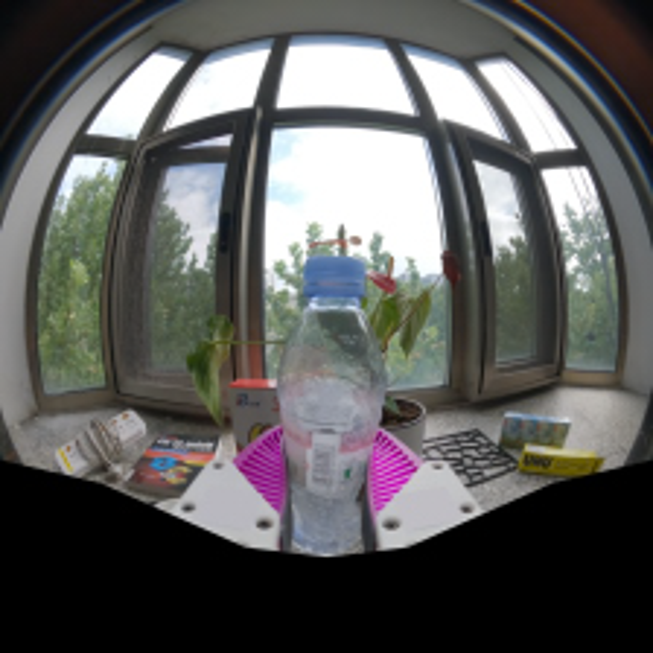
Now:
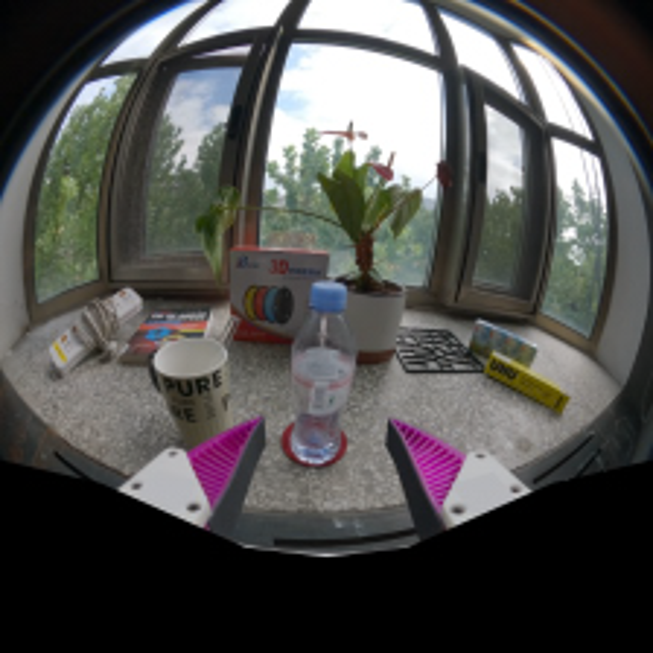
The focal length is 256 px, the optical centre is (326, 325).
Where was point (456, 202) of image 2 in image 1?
[465, 286]
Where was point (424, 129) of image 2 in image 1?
[419, 211]
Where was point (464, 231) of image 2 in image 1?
[479, 317]
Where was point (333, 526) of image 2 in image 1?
out of view
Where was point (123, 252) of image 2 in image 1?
[128, 365]
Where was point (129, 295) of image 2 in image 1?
[132, 419]
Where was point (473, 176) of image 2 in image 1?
[478, 251]
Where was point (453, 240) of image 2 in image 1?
[468, 329]
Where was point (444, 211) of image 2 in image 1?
[454, 299]
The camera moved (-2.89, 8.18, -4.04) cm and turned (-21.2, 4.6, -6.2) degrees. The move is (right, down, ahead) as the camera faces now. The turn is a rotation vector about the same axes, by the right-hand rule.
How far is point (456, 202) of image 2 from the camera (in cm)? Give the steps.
Match in image 1: (465, 286)
Lens distortion: too large to triangulate
Depth ≈ 75.7 cm
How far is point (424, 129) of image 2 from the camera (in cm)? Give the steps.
Match in image 1: (419, 211)
Lens distortion: too large to triangulate
Depth ≈ 67.6 cm
